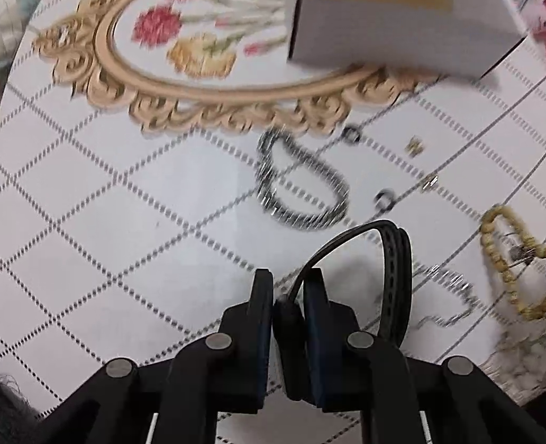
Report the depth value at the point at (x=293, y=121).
I'd estimate 0.214 m.
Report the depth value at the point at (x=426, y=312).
I'd estimate 0.201 m.
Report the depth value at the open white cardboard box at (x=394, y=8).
I'd estimate 0.157 m.
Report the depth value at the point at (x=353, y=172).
I'd estimate 0.211 m.
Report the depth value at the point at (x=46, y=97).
I'd estimate 0.208 m.
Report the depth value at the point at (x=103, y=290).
I'd estimate 0.193 m.
